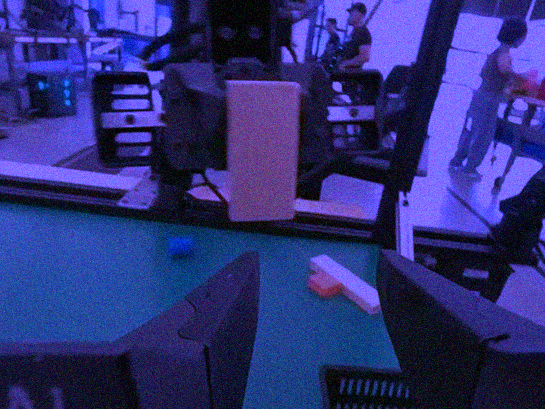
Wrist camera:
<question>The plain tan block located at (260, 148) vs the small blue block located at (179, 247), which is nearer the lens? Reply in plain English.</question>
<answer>Between the plain tan block located at (260, 148) and the small blue block located at (179, 247), the one that comes first in depth is the plain tan block.</answer>
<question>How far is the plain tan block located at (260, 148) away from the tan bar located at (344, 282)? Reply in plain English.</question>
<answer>Going straight from the plain tan block located at (260, 148) to the tan bar located at (344, 282) covers 346 millimeters.</answer>
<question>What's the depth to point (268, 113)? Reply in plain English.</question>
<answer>Along the camera's viewing axis, point (268, 113) is 160 millimeters out.</answer>
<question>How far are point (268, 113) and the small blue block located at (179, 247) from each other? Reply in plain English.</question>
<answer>A straight line from point (268, 113) to the small blue block located at (179, 247) would be 380 millimeters long.</answer>
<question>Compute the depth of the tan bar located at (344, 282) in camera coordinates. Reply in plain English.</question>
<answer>In this image, the depth of the tan bar located at (344, 282) is roughly 472 millimeters.</answer>
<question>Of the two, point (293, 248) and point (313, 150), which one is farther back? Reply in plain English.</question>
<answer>Between point (293, 248) and point (313, 150), the greater distance from the camera belongs to point (293, 248).</answer>
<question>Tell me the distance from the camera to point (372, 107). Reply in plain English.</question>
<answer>Relative to the camera, point (372, 107) sits at a depth of 247 millimeters.</answer>
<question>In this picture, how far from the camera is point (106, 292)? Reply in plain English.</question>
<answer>From the lens, point (106, 292) is about 422 millimeters away.</answer>
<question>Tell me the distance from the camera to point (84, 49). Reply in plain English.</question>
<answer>The picture puts point (84, 49) at a depth of 4503 millimeters.</answer>
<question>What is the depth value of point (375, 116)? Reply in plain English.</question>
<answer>The distance between the camera and point (375, 116) comes out to 247 millimeters.</answer>
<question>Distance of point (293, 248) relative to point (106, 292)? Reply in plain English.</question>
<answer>The distance of point (106, 292) from point (293, 248) is about 269 millimeters.</answer>
